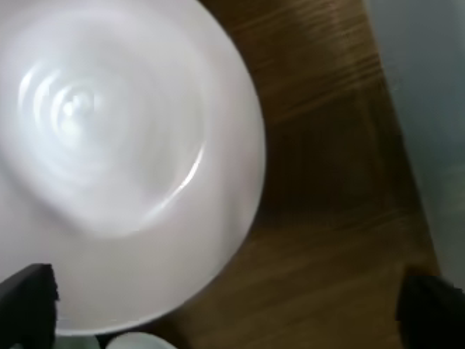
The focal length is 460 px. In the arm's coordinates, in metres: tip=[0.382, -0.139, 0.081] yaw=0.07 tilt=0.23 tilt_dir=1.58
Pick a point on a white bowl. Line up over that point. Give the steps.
White bowl: pixel (54, 131)
Going straight down, the gripper lands at: (224, 187)
Error right in the image ≈ -0.066 m
Error up in the image ≈ 0.011 m
Image right, in the arm's axes = (cos(yaw), sin(yaw)) = (cos(0.07), sin(0.07)) = (0.998, 0.070)
Image up, in the arm's axes = (-sin(yaw), cos(yaw)) = (-0.070, 0.998)
Move = error right · image right + error up · image up = -0.066 · (0.998, 0.070) + 0.011 · (-0.070, 0.998) = (-0.067, 0.006) m
New position = tip + move = (0.382, -0.139) + (-0.067, 0.006) = (0.315, -0.133) m
Distance to move = √((-0.067)² + 0.006²) = 0.067 m
Lined up before the move (within 0.02 m)? 0.067 ≥ 0.02, so no
